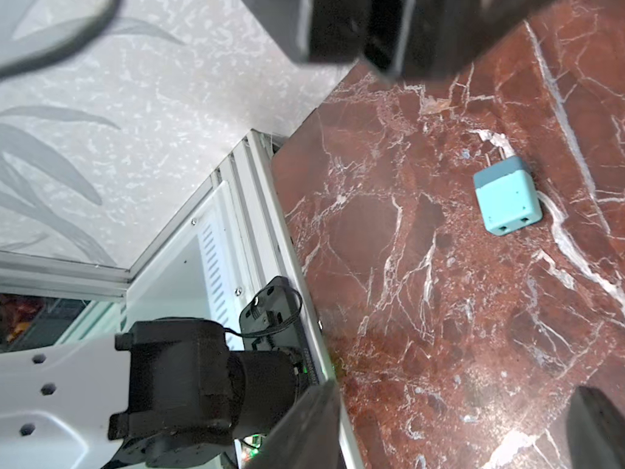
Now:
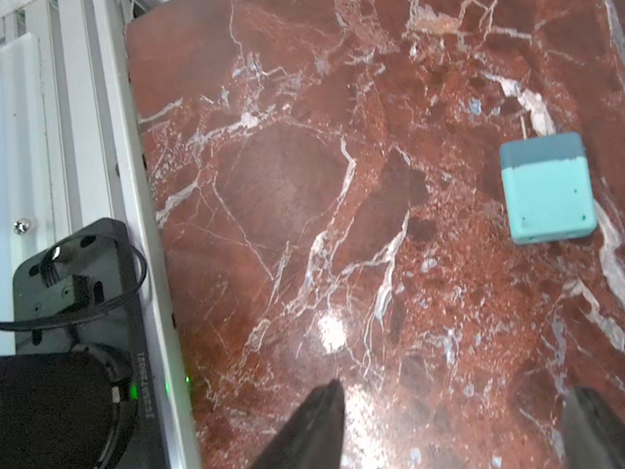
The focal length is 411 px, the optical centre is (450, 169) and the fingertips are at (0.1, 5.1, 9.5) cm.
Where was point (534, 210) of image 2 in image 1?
[493, 212]
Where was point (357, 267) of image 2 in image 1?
[411, 273]
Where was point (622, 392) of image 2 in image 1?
[575, 316]
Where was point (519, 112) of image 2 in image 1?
[492, 149]
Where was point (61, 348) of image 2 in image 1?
[266, 349]
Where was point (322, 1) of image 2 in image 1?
[370, 112]
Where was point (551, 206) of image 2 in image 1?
[503, 207]
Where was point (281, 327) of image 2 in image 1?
[375, 318]
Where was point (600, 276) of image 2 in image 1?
[553, 243]
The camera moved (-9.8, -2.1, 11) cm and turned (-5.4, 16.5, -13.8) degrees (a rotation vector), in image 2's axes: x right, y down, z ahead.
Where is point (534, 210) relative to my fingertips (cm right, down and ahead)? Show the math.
Same point in image 1: (493, 212)
Lens distortion: small
Corrected for the turn = (493, 212) rotated by (5.4, -16.5, 13.8) degrees = (368, 168)
Shift in x = 368 − 534 = -166 px
Pixels from centre = 368 − 450 = -82 px
Depth = (focal length × move right − pixels from centre × move ahead) ÷ shift = (411 × (-9.8) − (-82) × 11) ÷ (-166) = (-4027.8 − (-902)) ÷ (-166) = -3125.8 ÷ (-166) = 18.8 cm
Right of the camera = (x − centre x) × depth ÷ focal length = (534 − 450) × 18.8 ÷ 411 = 3.8 cm
Down from the camera = (y − centre y) × depth ÷ focal length = (210 − 169) × 18.8 ÷ 411 = 1.9 cm
From the fingertips = (right, down, depth) − fingertips = (3.8, 1.9, 18.8) − (0.1, 5.1, 9.5) = (3.7, -3.2, 9.3) cm
Would the fingertips close on that exact spot? no
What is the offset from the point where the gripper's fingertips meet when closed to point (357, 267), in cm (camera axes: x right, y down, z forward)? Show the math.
Same point in image 1: (411, 273)
Lens distortion: small
Corrected for the turn = (411, 273) rotated by (5.4, -16.5, 13.8) degrees = (266, 212)
Shift in x = 266 − 357 = -91 px
Pixels from centre = 266 − 450 = -184 px
Depth = (focal length × move right − pixels from centre × move ahead) ÷ shift = (411 × (-9.8) − (-184) × 11) ÷ (-91) = (-4027.8 − (-2024)) ÷ (-91) = -2003.8 ÷ (-91) = 22.0 cm
Right of the camera ≈ -5.0 cm
Down from the camera ≈ 4.9 cm
From the fingertips = (right, down, depth) − fingertips = (-5.0, 4.9, 22.0) − (0.1, 5.1, 9.5) = (-5.1, -0.2, 12.5) cm
Would the fingertips close on that exact spot? no
